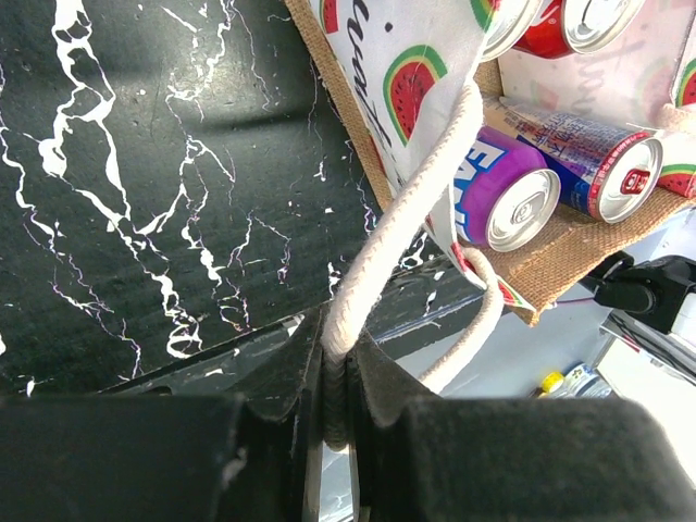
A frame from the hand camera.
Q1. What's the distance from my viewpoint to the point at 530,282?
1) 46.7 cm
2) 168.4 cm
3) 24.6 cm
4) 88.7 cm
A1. 3

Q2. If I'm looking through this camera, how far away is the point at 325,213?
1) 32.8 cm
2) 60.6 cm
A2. 1

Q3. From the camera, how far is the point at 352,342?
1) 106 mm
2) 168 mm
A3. 1

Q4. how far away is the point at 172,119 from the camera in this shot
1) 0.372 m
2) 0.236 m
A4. 2

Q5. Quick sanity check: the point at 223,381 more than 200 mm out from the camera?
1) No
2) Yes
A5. 2

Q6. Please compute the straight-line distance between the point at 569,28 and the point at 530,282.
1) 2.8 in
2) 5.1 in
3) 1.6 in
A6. 2

